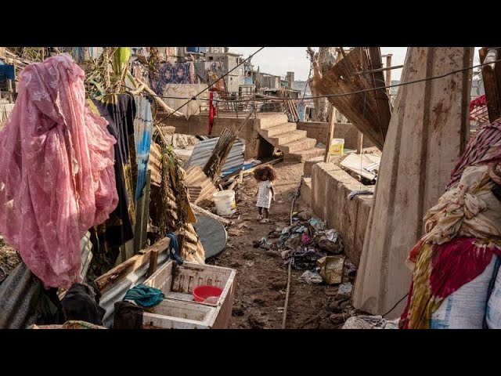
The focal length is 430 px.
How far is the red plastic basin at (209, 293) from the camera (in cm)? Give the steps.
Opposite edges: (193, 296), (221, 288)
Real size: about 31.3 cm
Apparent size = sqrt((221 - 193)^2 + (296 - 288)^2) = 29 px
Distance = focal length * real size / apparent size = 430 * 31.3 / 29 = 464.1 cm
